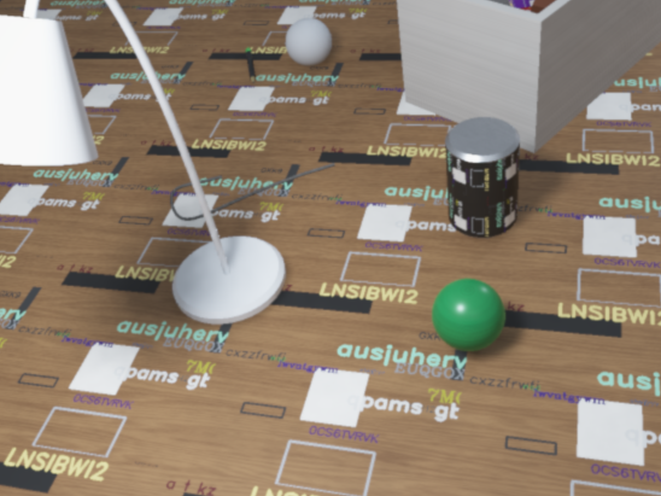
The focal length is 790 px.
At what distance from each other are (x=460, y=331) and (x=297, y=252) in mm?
237

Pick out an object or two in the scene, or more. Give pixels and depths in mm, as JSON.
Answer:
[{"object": "can", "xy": [483, 176], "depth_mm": 776}, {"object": "ball", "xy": [308, 41], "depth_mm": 1097}]

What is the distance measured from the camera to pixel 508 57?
87.4cm

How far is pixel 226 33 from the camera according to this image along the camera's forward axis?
1256 millimetres

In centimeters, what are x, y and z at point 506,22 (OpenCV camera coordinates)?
(18.9, -24.3, 84.8)

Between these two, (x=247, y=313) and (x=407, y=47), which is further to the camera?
(x=407, y=47)

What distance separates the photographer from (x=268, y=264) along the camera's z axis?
829 millimetres

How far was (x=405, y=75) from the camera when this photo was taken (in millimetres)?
1014

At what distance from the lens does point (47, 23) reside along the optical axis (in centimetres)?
50.9

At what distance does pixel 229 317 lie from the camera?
78.9 cm

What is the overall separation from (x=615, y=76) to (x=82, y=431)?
30.09 inches

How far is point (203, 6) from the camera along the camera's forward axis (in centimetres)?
133.6

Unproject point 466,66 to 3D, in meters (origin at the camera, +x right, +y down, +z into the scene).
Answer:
(0.160, -0.214, 0.929)

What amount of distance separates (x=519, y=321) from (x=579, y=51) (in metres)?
0.351

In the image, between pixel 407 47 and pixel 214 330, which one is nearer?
pixel 214 330

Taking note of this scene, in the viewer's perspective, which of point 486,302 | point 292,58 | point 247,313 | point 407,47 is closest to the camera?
point 486,302

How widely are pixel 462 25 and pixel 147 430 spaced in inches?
21.86

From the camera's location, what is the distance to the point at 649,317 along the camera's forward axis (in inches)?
28.82
